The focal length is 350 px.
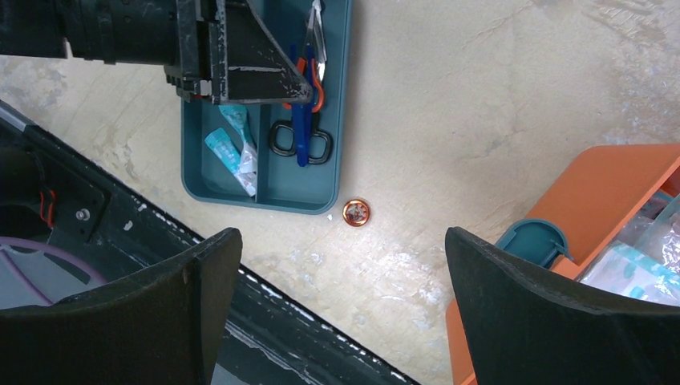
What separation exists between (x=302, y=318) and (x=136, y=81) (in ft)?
0.997

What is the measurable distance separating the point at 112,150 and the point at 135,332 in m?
0.381

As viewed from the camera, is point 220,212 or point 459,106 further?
point 220,212

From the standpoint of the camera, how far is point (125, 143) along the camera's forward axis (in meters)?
0.377

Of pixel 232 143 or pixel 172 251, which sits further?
pixel 172 251

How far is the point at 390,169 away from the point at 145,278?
257 millimetres

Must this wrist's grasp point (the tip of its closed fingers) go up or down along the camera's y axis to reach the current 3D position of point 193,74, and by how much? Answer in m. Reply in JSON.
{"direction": "up", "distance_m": 0.091}

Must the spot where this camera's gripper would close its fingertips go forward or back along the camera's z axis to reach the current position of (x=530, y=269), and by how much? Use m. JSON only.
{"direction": "back", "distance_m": 0.054}

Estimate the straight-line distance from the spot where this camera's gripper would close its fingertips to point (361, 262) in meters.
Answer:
0.202

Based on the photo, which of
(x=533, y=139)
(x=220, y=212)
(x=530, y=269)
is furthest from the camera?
(x=220, y=212)

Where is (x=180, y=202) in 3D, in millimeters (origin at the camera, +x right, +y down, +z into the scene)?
(-180, 5, 375)

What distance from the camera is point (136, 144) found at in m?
0.374

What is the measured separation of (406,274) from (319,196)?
11.4 centimetres

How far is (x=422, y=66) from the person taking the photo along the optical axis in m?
0.306

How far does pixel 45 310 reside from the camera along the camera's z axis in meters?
0.058

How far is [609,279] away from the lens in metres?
0.243

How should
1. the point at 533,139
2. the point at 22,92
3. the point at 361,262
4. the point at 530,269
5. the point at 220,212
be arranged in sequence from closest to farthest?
the point at 530,269, the point at 533,139, the point at 361,262, the point at 220,212, the point at 22,92

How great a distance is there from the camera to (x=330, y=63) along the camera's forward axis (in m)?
0.319

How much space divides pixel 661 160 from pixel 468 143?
0.140 metres

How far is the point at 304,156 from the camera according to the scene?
32.8cm

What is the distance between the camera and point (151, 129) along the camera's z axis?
36.8 centimetres

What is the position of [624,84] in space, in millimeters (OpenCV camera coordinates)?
(225, -92, 278)

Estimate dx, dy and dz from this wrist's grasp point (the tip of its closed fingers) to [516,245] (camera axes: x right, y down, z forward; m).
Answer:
(0.105, 0.013, 0.061)

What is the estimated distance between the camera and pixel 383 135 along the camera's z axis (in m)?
0.322

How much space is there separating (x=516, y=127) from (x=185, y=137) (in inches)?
11.93

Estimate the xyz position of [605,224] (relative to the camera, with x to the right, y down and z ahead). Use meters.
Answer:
(0.144, 0.014, 0.191)

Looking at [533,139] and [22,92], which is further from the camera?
[22,92]
